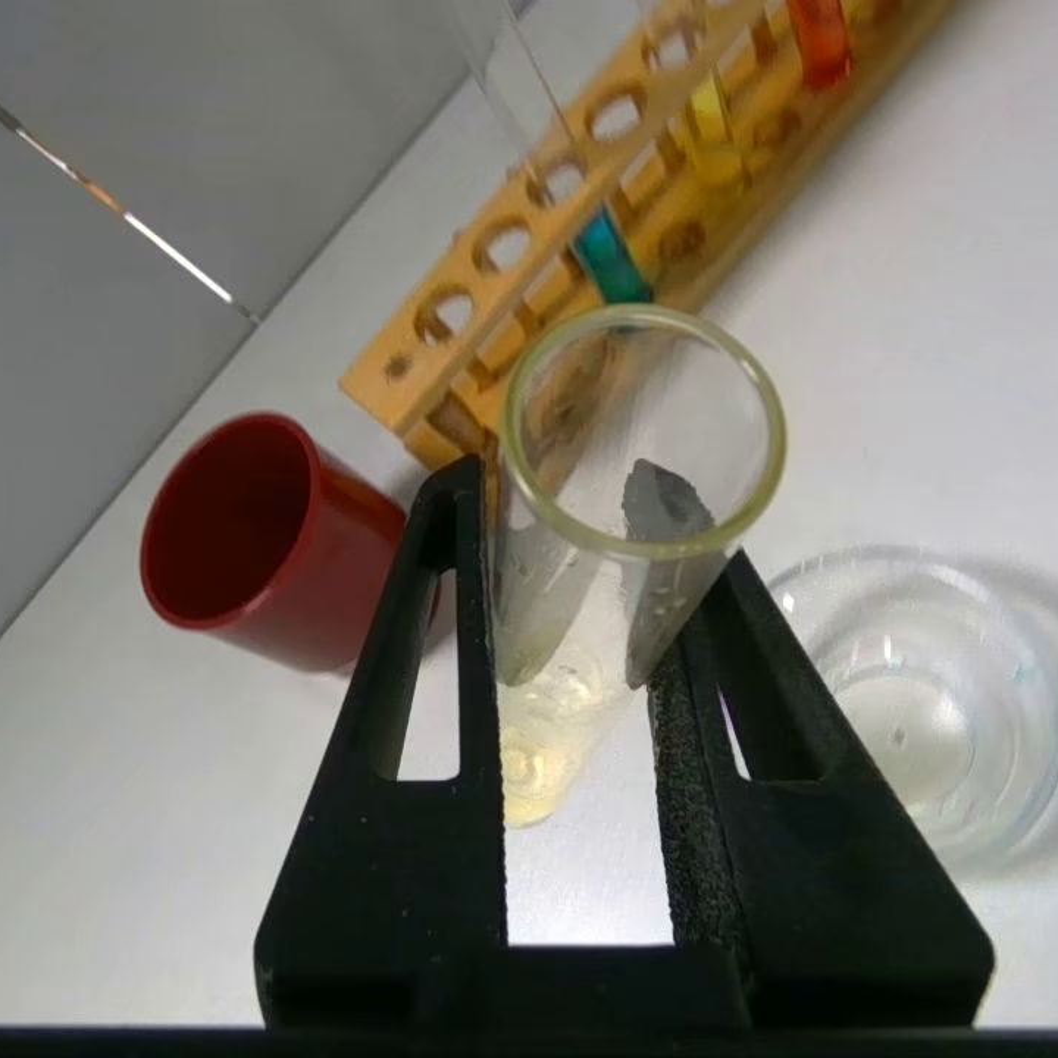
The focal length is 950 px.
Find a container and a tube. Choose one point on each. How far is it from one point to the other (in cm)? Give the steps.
Container: pixel (926, 706), depth: about 27.7 cm
Tube: pixel (560, 691), depth: about 11.0 cm
Difference in the image plane: about 12.7 cm
Depth difference = 27.7 - 11.0 = 16.7 cm
Straight-line distance = sqrt(difference in the image plane^2 + depth difference^2) = sqrt(12.7^2 + 16.7^2) = 21.0 cm
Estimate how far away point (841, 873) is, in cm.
7.2
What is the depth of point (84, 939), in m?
0.41
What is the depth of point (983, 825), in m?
0.26
